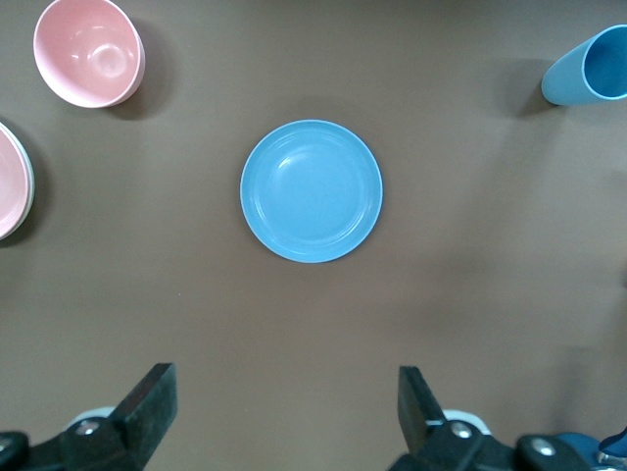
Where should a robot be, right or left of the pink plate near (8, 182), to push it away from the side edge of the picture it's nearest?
left
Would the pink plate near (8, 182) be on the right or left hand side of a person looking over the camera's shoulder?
left
